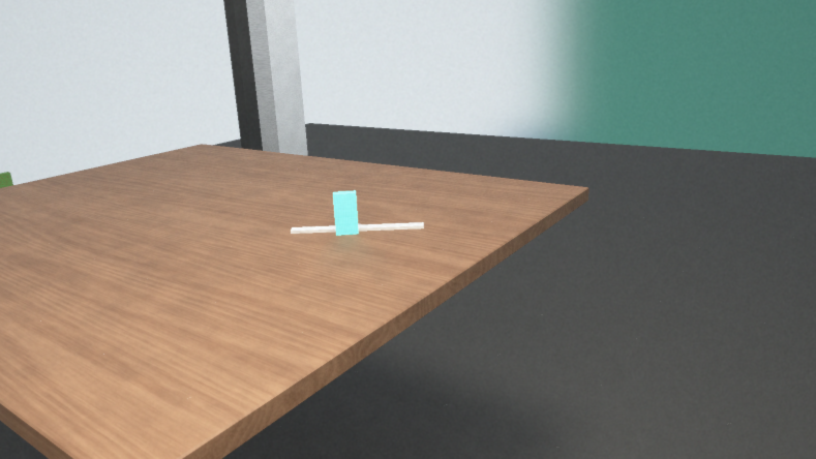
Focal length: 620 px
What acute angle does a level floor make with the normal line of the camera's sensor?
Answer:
Roughly 19°.
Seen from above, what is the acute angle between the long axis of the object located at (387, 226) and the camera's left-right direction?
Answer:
Roughly 0°.
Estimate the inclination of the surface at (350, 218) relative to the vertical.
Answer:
Roughly 0°.
